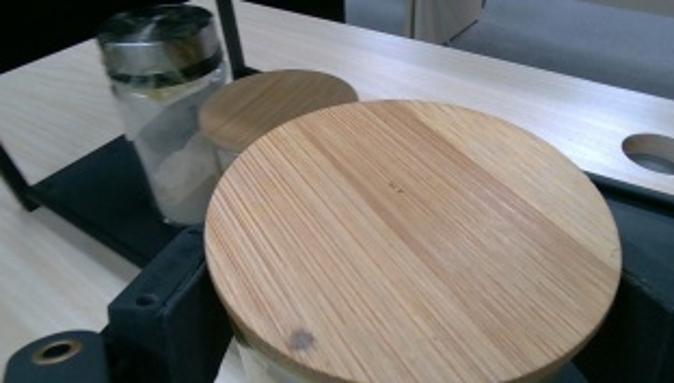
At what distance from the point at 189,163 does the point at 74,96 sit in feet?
0.834

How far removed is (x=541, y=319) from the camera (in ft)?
0.206

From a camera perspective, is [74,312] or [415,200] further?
[74,312]

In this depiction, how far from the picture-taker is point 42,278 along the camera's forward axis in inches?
10.62

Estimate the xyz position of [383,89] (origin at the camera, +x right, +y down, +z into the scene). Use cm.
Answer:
(4.4, -9.5, 44.4)

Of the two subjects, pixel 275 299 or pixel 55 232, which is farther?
pixel 55 232

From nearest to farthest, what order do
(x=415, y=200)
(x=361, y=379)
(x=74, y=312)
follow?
(x=361, y=379) < (x=415, y=200) < (x=74, y=312)

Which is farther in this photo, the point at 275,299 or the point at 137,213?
the point at 137,213

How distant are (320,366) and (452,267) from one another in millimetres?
25

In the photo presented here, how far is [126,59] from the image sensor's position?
0.242m

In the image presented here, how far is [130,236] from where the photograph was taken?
29.1 cm

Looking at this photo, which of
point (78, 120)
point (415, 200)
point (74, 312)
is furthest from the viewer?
point (78, 120)

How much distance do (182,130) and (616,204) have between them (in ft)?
0.895

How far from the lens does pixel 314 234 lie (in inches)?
3.00

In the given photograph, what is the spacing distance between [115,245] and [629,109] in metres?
0.417

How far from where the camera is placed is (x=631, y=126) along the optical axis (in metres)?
0.382

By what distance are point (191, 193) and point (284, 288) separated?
0.761ft

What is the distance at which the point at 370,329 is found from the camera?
6.2 cm

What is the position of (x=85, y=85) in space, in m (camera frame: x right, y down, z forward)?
(-0.247, -0.103, 0.473)

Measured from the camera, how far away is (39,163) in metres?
0.370

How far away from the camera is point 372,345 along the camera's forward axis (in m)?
0.060

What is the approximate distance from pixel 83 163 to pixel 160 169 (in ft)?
0.389

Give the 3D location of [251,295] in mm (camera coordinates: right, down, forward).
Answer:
(-12, 15, 66)
